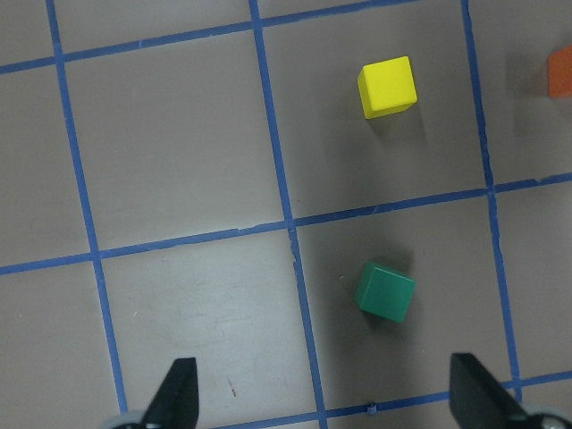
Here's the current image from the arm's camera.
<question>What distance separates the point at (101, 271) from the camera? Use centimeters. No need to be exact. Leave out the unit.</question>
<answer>50</answer>
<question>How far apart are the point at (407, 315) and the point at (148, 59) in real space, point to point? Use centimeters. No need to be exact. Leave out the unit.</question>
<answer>43</answer>
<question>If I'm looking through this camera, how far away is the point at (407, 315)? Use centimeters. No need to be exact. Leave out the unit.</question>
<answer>50</answer>
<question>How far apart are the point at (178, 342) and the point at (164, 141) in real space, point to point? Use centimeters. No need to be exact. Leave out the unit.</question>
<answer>24</answer>
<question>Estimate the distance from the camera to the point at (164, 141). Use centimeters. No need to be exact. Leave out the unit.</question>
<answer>49</answer>
